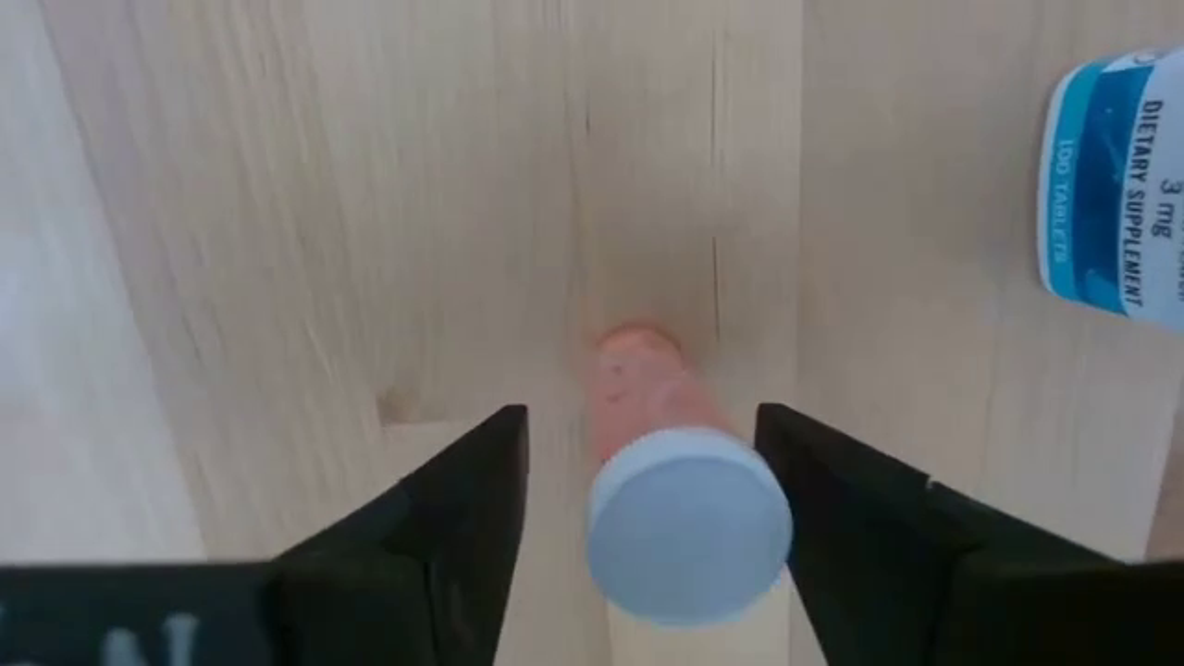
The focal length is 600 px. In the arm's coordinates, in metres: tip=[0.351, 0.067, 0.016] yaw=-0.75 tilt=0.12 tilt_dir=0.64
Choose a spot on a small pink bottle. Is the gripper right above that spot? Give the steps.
Small pink bottle: pixel (689, 507)
Where the gripper would land: (646, 426)
Error right in the image ~ 0.002 m
Error up in the image ~ 0.003 m
Image right, in the arm's axes = (cos(yaw), sin(yaw)) = (cos(-0.75), sin(-0.75)) = (0.732, -0.682)
Image up, in the arm's axes = (-sin(yaw), cos(yaw)) = (0.682, 0.732)
Move = error right * image right + error up * image up = 0.002 * (0.732, -0.682) + 0.003 * (0.682, 0.732) = (0.004, 0.001) m
Goal = tip + move = (0.351, 0.067) + (0.004, 0.001) = (0.355, 0.068) m
Length of the move = sqrt(0.004**2 + 0.001**2) = 0.004 m
Lined up (within 0.02 m)? 0.004 < 0.02, so yes
